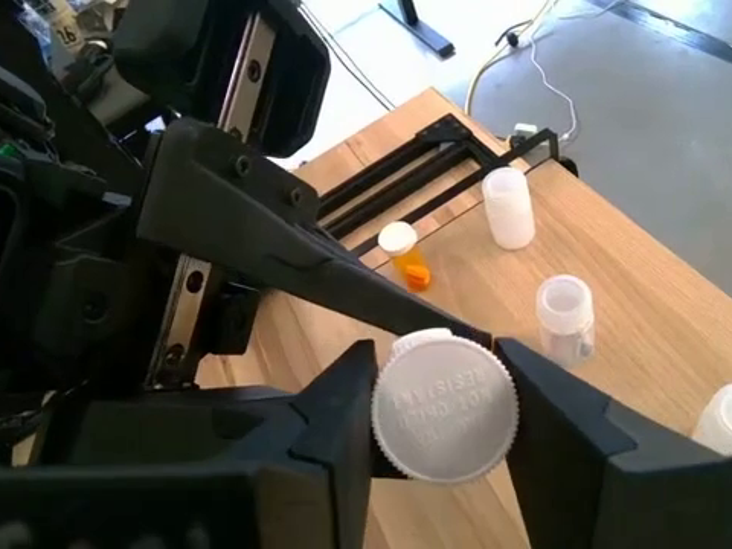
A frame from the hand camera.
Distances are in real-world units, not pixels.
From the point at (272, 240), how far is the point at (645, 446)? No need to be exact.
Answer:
about 9 cm
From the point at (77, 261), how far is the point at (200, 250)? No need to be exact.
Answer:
about 3 cm
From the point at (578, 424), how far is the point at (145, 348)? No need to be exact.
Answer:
about 11 cm
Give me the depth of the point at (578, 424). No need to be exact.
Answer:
about 7 cm
